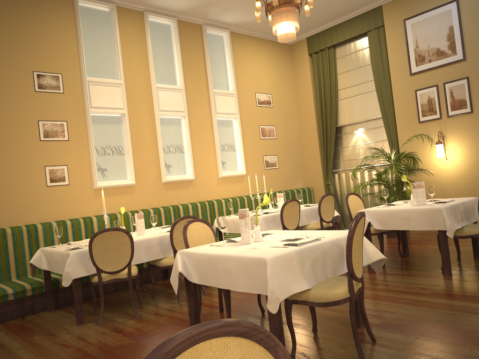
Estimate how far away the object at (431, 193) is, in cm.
469.4
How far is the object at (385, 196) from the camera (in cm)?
525.3
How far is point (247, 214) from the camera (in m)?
6.811
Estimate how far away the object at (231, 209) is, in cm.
672.3
